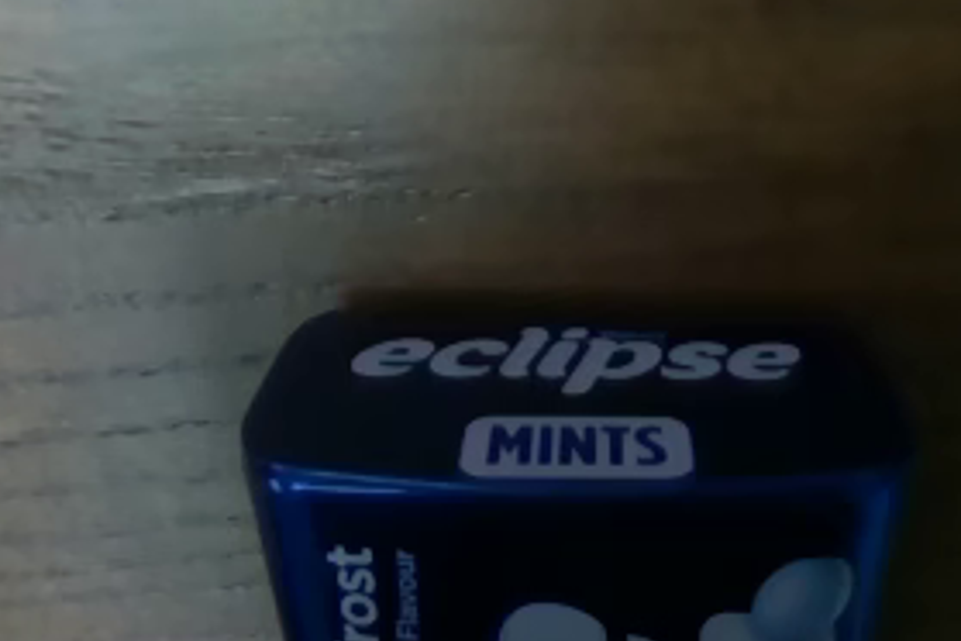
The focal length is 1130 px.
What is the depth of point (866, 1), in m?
0.07
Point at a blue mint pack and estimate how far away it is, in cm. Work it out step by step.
Position in the image: (580, 494)
Edges: (287, 639), (869, 639)
Size in the image = 869 - 287 = 582 px
Actual size ≈ 3.5 cm
Depth = focal length · actual size / size in the image = 1130 · 3.5 / 582 = 6.8 cm
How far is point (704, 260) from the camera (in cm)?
8.1
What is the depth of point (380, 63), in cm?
7.4
